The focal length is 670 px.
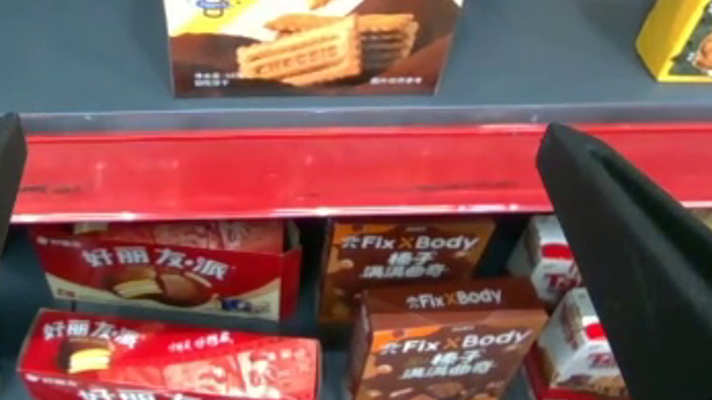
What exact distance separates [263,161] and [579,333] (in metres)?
0.330

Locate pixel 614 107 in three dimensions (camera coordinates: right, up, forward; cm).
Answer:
(11.1, 4.1, 31.4)

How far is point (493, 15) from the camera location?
1.134ft

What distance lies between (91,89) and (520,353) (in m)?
0.389

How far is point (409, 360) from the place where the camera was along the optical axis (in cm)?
52.4

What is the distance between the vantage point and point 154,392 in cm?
50.4

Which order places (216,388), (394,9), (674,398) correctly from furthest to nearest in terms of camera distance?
(216,388), (394,9), (674,398)

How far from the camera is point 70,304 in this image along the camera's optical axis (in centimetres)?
63.8

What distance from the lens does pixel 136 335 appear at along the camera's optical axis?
1.697 feet

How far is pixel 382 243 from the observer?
1.837 feet

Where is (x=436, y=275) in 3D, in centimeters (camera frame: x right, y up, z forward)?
(6.5, -6.3, 59.2)

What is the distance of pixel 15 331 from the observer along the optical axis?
61.0cm

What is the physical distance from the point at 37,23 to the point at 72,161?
0.283ft

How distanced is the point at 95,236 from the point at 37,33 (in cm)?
30.6

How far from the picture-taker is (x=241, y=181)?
0.282m

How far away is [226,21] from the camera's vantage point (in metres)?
0.250

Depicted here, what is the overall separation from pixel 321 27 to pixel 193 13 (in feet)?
0.163

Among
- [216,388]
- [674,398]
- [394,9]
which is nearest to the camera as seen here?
[674,398]

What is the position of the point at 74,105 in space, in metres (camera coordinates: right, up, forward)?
(-0.118, 0.040, 0.268)

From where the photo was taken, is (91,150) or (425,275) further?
(425,275)

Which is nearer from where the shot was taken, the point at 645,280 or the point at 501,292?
the point at 645,280

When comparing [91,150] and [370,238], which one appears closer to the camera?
[91,150]

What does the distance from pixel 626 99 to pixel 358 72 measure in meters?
0.122
